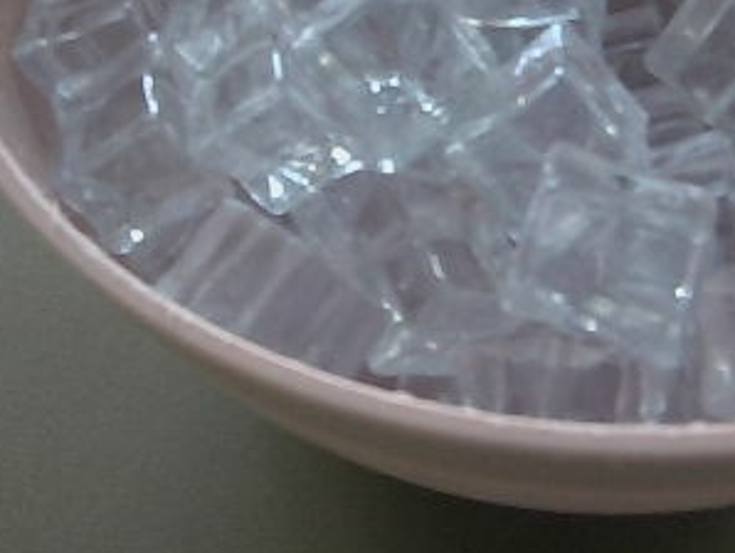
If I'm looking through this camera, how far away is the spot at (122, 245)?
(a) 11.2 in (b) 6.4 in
(b)
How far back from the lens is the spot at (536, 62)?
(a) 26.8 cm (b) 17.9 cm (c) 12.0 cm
(b)
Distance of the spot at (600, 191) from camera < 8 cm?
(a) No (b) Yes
(a)
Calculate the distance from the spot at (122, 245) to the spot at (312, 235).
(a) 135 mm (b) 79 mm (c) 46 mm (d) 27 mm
(d)
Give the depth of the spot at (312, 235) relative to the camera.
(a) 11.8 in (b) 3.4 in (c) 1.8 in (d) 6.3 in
(d)
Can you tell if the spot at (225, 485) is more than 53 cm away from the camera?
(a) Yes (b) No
(b)
